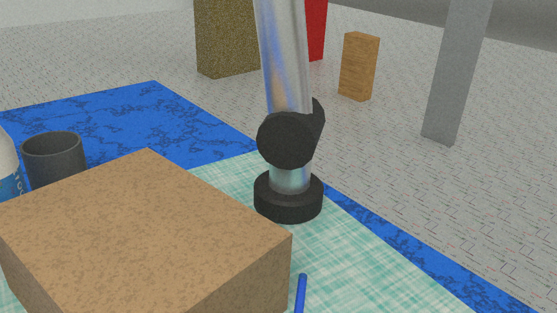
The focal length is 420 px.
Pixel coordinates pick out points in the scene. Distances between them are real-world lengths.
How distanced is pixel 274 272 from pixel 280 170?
167mm

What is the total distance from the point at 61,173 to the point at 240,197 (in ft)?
0.726

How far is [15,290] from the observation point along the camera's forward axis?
404mm

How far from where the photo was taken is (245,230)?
0.369 m

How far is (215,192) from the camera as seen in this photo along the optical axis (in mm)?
418

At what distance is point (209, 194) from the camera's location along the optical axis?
1.357 feet

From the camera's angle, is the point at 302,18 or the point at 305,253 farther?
the point at 305,253

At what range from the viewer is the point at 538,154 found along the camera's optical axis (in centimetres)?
221.9

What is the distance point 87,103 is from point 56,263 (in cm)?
58.3

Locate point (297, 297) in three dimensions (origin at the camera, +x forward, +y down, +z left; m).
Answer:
(0.421, 0.140, -0.019)

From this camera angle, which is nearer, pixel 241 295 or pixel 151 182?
pixel 241 295

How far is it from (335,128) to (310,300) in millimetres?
2006

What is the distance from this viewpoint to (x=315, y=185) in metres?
0.548

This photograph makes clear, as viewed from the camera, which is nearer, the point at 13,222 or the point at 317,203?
the point at 13,222

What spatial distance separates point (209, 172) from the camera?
631 millimetres

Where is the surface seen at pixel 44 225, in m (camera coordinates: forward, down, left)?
(0.365, 0.059, 0.201)

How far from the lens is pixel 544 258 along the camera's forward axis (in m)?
1.523

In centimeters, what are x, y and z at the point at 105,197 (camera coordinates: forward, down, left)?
(40.3, 3.9, 16.4)

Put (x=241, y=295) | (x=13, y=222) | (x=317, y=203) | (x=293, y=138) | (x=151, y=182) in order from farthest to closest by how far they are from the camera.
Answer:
(x=317, y=203)
(x=293, y=138)
(x=151, y=182)
(x=13, y=222)
(x=241, y=295)

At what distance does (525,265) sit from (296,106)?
54.79 inches

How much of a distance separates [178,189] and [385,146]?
192.9cm

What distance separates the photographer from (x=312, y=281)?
45.1cm

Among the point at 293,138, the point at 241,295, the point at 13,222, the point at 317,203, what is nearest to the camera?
the point at 241,295
